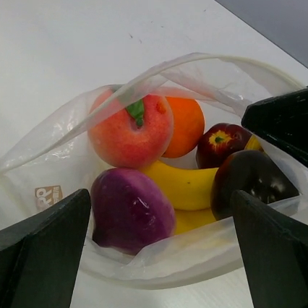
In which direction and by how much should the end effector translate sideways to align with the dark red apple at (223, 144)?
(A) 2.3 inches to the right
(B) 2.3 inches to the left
(A) 2.3 inches to the right
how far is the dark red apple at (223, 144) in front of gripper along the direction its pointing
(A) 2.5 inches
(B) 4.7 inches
(B) 4.7 inches
